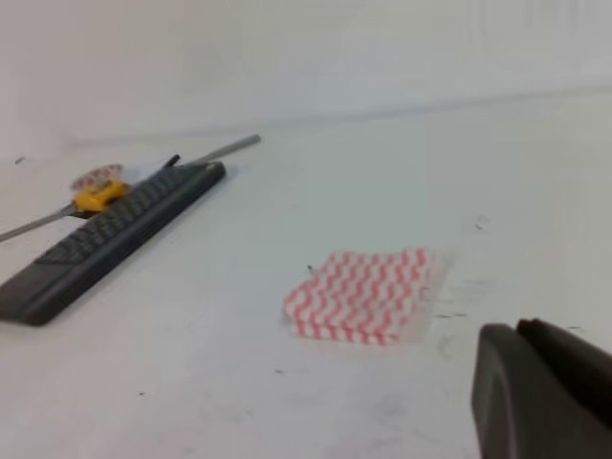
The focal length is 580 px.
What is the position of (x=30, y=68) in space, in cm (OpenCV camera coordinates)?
(-49.4, -33.3, 109.4)

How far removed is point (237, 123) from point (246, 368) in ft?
2.013

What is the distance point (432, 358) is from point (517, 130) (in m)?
0.373

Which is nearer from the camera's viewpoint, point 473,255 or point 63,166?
point 473,255

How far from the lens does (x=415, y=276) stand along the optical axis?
0.480 m

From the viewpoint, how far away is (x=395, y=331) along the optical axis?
429 mm

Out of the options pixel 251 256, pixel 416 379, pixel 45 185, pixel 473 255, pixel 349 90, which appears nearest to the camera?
pixel 416 379

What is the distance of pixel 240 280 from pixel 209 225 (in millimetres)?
148

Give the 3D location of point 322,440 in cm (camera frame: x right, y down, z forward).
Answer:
(1.7, 12.0, 36.4)

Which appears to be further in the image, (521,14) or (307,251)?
(521,14)

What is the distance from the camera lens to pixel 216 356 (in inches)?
18.37

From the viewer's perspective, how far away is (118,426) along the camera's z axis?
0.430 metres

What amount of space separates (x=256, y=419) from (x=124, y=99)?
0.810 metres

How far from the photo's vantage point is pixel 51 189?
0.985 metres

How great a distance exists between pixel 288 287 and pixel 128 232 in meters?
0.260

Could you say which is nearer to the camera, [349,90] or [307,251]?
[307,251]

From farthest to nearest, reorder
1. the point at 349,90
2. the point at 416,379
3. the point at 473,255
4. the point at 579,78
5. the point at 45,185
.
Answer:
the point at 45,185 > the point at 349,90 > the point at 579,78 > the point at 473,255 > the point at 416,379

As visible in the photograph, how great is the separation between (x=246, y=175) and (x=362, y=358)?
42.4 cm

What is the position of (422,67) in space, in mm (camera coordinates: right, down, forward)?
(170, -240, 782)

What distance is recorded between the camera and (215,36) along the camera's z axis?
2.965ft

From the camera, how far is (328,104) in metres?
0.877

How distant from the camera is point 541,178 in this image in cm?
55.9

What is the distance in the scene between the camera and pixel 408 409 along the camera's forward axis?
0.366 meters
